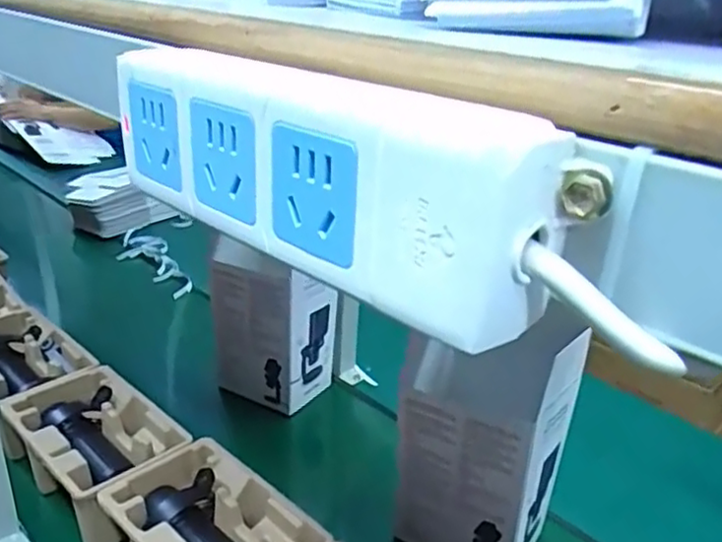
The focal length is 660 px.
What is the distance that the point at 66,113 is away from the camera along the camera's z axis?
6.725ft

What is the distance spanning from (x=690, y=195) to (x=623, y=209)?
0.048 ft

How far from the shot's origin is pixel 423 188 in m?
0.148

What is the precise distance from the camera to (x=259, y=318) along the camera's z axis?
3.173 ft

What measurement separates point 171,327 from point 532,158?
1.374m

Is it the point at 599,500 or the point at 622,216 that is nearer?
the point at 622,216

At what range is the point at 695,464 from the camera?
874 mm

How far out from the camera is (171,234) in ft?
5.304

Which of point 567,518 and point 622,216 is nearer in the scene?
point 622,216

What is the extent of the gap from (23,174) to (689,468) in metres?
1.960

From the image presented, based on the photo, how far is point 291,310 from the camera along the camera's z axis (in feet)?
3.074

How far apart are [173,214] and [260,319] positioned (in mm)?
732

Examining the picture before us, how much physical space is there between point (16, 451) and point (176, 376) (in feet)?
2.050

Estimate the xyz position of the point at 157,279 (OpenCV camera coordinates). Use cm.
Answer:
(-42.9, 1.8, 138.8)

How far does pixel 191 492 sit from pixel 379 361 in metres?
0.457

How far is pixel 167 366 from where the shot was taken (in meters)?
1.484

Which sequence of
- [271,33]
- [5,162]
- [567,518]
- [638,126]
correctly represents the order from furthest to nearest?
[5,162], [567,518], [271,33], [638,126]

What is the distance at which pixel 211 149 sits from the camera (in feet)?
0.683

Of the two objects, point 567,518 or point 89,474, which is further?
point 567,518

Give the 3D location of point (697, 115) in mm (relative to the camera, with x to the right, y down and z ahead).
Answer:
(68, -32, 134)

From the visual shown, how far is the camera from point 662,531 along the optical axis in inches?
32.36

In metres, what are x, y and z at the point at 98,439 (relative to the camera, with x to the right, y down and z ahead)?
(-0.324, 0.208, 0.817)

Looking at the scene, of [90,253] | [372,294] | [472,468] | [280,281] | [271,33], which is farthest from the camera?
[90,253]
